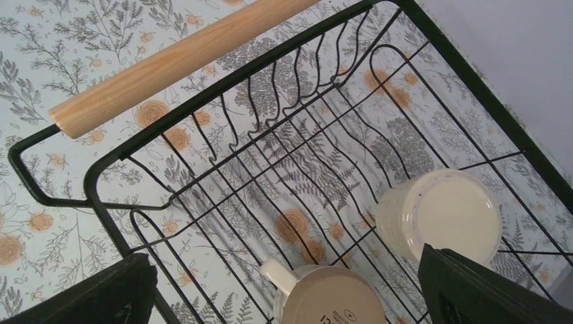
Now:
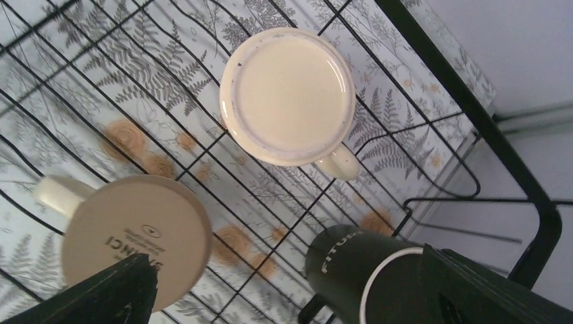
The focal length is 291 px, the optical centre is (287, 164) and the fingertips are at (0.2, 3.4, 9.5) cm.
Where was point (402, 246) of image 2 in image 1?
out of view
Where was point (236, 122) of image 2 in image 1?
[414, 236]
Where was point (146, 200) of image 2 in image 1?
[348, 290]
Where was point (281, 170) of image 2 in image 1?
[407, 265]
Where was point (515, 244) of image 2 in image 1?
out of view
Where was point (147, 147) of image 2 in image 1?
[307, 233]
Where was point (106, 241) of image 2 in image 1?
[321, 318]
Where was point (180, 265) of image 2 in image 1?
out of view
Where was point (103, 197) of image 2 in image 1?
[321, 285]
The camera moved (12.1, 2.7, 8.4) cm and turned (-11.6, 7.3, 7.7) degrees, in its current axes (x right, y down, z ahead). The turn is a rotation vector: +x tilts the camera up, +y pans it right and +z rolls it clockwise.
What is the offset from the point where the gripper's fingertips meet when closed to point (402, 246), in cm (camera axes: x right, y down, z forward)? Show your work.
Match in image 1: out of view, so can't triangulate
Estimated depth ≈ 20.7 cm
Right of the camera = (x - centre x) × depth / focal length = (402 - 287) × 20.7 / 291 = 8.2 cm
Down from the camera = (y - centre y) × depth / focal length = (246 - 164) × 20.7 / 291 = 5.8 cm
Offset = (right, down, depth) - fingertips = (8.2, 5.8, 20.7) - (0.2, 3.4, 9.5) = (8.0, 2.4, 11.2) cm
Would closing now pinch that exact spot? no
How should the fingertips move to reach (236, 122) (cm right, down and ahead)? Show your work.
Match in image 1: (414, 236)
Lens distortion: small
With the camera's turn undone = (414, 236) rotated by (11.6, -7.3, -7.7) degrees = (374, 160)
Parallax in x = 374 - 236 = 138 px
Pixels from centre = 374 - 287 = 87 px
Depth = (focal length × move right - pixels from centre × move ahead) / parallax = (291 × 12.1 - 87 × 8.4) / 138 = (3521.1 - 730.8) / 138 = 2790.3 / 138 = 20.2 cm
Right of the camera = (x - centre x) × depth / focal length = (236 - 287) × 20.2 / 291 = -3.5 cm
Down from the camera = (y - centre y) × depth / focal length = (122 - 164) × 20.2 / 291 = -2.9 cm
Offset = (right, down, depth) - fingertips = (-3.5, -2.9, 20.2) - (0.2, 3.4, 9.5) = (-3.7, -6.3, 10.7) cm
Would closing now pinch that exact spot? no
